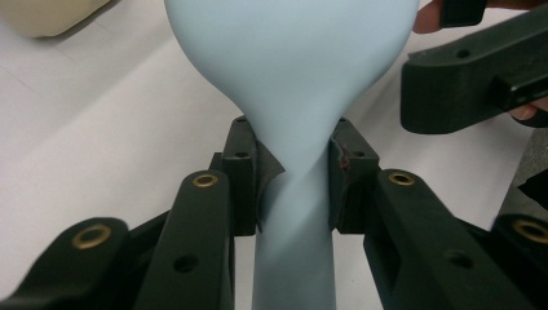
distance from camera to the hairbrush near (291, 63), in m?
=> Around 0.071 meters.
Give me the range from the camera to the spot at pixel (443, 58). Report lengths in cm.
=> Estimated at 6.2 centimeters.
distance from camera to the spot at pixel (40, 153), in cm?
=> Looks like 16.2 centimeters.
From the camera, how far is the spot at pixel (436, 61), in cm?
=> Around 6.2 centimeters.
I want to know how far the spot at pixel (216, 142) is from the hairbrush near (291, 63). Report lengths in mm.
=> It's about 110 millimeters.
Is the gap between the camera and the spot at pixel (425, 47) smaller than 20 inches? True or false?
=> True
